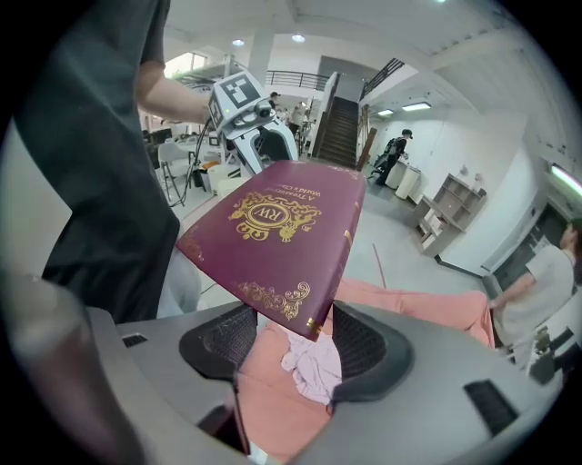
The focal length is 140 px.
i need the depth for the spot at pixel (405, 258)
In metres, please.
roughly 1.77 m

i need the depth for the spot at pixel (406, 207)
In metres, please.
roughly 2.49 m

i need the depth for the spot at pixel (391, 240)
In metres, please.
roughly 2.01 m

